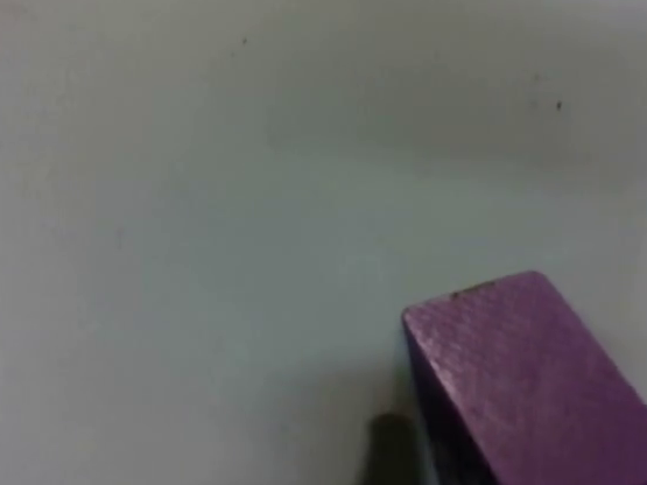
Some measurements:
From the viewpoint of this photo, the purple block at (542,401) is 102 millimetres away.
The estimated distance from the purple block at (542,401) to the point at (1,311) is 79 millimetres.
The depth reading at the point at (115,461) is 109 millimetres.
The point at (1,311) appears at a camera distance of 102 millimetres.
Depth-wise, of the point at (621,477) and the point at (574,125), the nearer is the point at (621,477).
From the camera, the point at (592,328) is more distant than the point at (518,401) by 30 millimetres.
